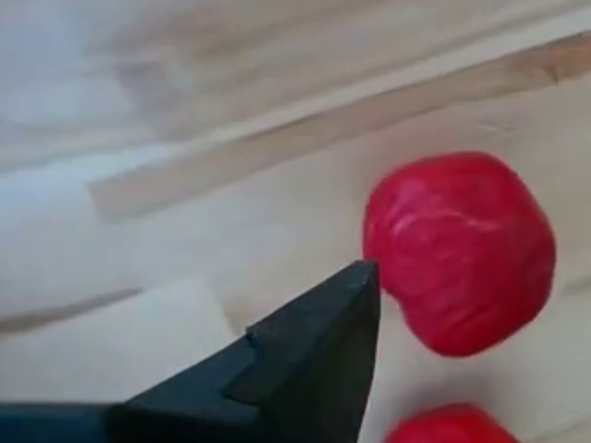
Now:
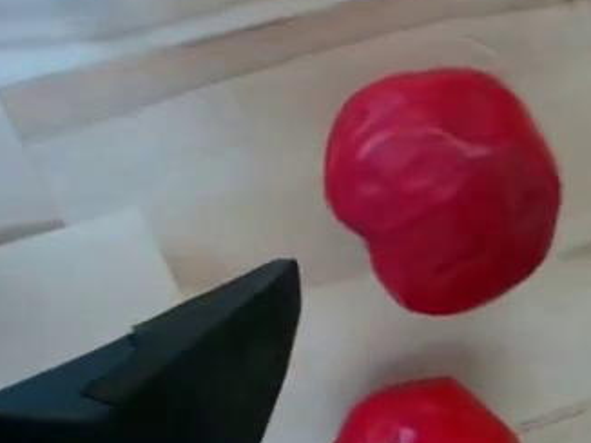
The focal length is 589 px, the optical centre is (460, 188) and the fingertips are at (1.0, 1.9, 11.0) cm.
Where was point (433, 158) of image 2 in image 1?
[451, 234]
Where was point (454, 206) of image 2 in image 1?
[470, 270]
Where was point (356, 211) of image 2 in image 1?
[392, 279]
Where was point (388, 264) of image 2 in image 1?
[420, 320]
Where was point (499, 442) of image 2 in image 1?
out of view
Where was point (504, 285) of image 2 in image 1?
[513, 328]
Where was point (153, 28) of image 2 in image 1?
[214, 127]
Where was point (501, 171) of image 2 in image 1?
[507, 239]
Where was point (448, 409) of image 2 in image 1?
[470, 431]
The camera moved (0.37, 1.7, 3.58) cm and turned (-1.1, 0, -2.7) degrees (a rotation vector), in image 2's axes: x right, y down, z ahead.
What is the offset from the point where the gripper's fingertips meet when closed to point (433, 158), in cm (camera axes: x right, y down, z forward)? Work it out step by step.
In image 1: (451, 234)
Lens distortion: small
Without the rotation = (451, 234) rotated by (1.1, 0, 2.7) degrees = (449, 222)
Shift in y = 222 - 158 = 64 px
Pixels from centre = 222 - 188 = 34 px
Depth = (focal length · move down - pixels from centre · move ahead) / shift = (589 · 1.7 - 34 · 3.58) / 64 = (1001.3 - 121.72) / 64 = 879.58 / 64 = 13.7 cm
Right of the camera = (x - centre x) · depth / focal length = (433 - 460) · 13.7 / 589 = -0.6 cm
Down from the camera = (y - centre y) · depth / focal length = (158 - 188) · 13.7 / 589 = -0.7 cm
Offset = (right, down, depth) - fingertips = (-0.6, -0.7, 13.7) - (1.0, 1.9, 11.0) = (-1.6, -2.6, 2.7) cm
Between the fingers? no
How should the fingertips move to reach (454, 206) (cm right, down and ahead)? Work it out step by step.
In image 1: (470, 270)
Lens distortion: small
Without the rotation = (470, 270) rotated by (1.1, 0, 2.7) degrees = (466, 259)
Shift in y = 259 - 206 = 53 px
Pixels from centre = 259 - 188 = 71 px
Depth = (focal length · move down - pixels from centre · move ahead) / shift = (589 · 1.7 - 71 · 3.58) / 53 = (1001.3 - 254.18) / 53 = 747.12 / 53 = 14.1 cm
Right of the camera = (x - centre x) · depth / focal length = (454 - 460) · 14.1 / 589 = -0.1 cm
Down from the camera = (y - centre y) · depth / focal length = (206 - 188) · 14.1 / 589 = 0.4 cm
Offset = (right, down, depth) - fingertips = (-0.1, 0.4, 14.1) - (1.0, 1.9, 11.0) = (-1.1, -1.5, 3.1) cm
Between the fingers? no
